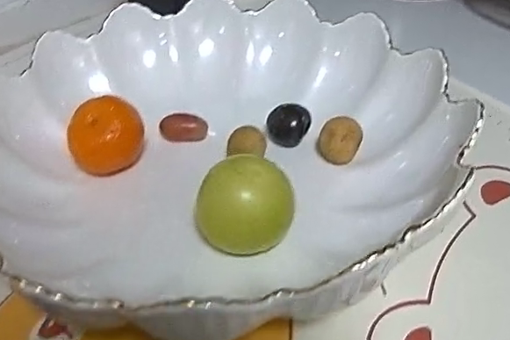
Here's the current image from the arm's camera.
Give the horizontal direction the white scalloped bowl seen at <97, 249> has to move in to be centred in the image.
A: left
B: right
B
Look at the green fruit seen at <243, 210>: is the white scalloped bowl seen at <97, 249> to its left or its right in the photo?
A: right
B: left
B
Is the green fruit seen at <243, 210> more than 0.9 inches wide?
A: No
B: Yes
B
